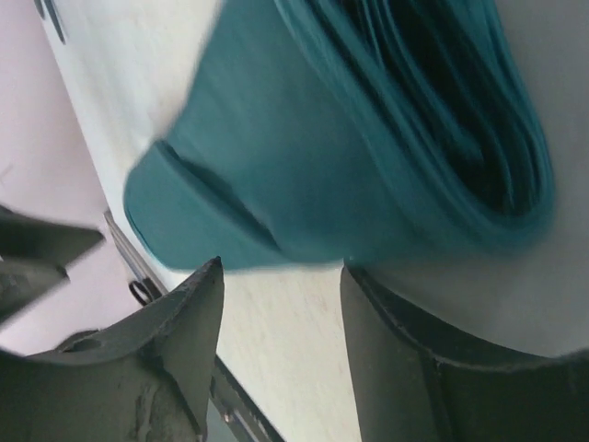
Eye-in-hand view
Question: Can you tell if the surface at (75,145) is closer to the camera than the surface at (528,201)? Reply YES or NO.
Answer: NO.

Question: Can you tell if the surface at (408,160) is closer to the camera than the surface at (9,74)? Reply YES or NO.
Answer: YES.

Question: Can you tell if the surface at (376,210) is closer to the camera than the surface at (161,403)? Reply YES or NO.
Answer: NO.

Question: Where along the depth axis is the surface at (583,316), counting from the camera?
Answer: The depth of the surface at (583,316) is 3.4 in.

